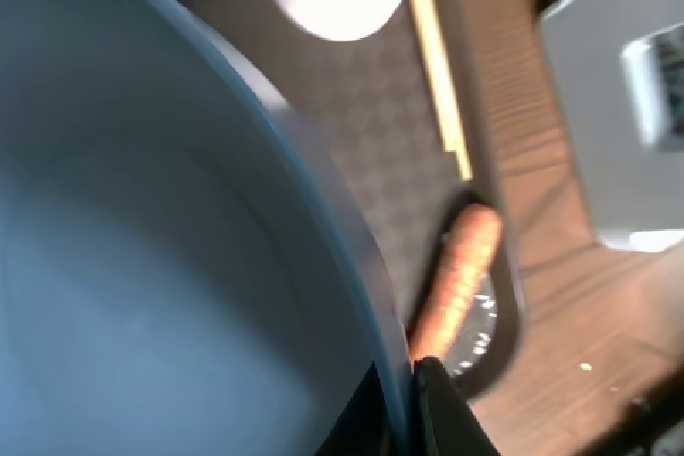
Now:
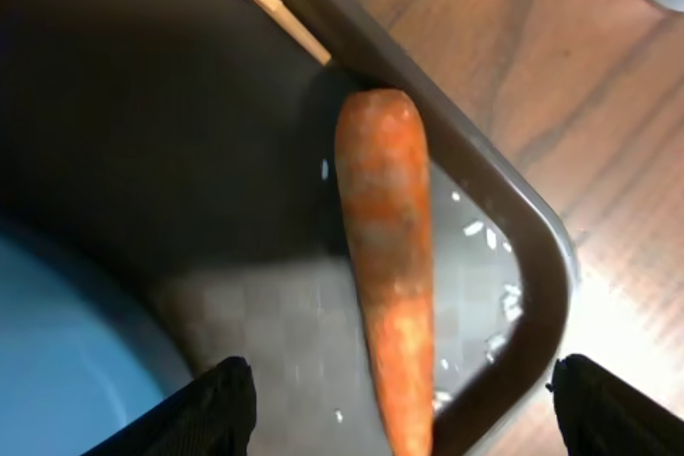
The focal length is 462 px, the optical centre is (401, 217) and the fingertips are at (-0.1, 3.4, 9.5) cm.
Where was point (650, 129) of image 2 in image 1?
[569, 291]
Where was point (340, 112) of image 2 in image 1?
[468, 207]
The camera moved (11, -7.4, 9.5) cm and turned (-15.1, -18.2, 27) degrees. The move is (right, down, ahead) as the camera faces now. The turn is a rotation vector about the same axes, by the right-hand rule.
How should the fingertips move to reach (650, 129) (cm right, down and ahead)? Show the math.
In image 1: (569, 291)
Lens distortion: small
Corrected for the turn = (569, 291) rotated by (15.1, 18.2, -27) degrees = (753, 32)
Shift in x = 753 - 650 = 103 px
Pixels from centre = 753 - 401 = 352 px
Depth = (focal length * move right - pixels from centre * move ahead) / shift = (462 * 11 - 352 * 9.5) / 103 = (5082 - 3344) / 103 = 1738 / 103 = 16.9 cm
Right of the camera = (x - centre x) * depth / focal length = (650 - 401) * 16.9 / 462 = 9.1 cm
Down from the camera = (y - centre y) * depth / focal length = (129 - 217) * 16.9 / 462 = -3.2 cm
From the fingertips = (right, down, depth) - fingertips = (9.1, -3.2, 16.9) - (-0.1, 3.4, 9.5) = (9.2, -6.6, 7.4) cm
Would closing now pinch that exact spot? no
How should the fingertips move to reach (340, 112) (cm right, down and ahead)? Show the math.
In image 1: (468, 207)
Lens distortion: small
Corrected for the turn = (468, 207) rotated by (15.1, 18.2, -27) degrees = (588, 5)
Shift in x = 588 - 340 = 248 px
Pixels from centre = 588 - 401 = 187 px
Depth = (focal length * move right - pixels from centre * move ahead) / shift = (462 * 11 - 187 * 9.5) / 248 = (5082 - 1776.5) / 248 = 3305.5 / 248 = 13.3 cm
Right of the camera = (x - centre x) * depth / focal length = (340 - 401) * 13.3 / 462 = -1.8 cm
Down from the camera = (y - centre y) * depth / focal length = (112 - 217) * 13.3 / 462 = -3.0 cm
From the fingertips = (right, down, depth) - fingertips = (-1.8, -3.0, 13.3) - (-0.1, 3.4, 9.5) = (-1.7, -6.4, 3.8) cm
Would closing now pinch that exact spot? no
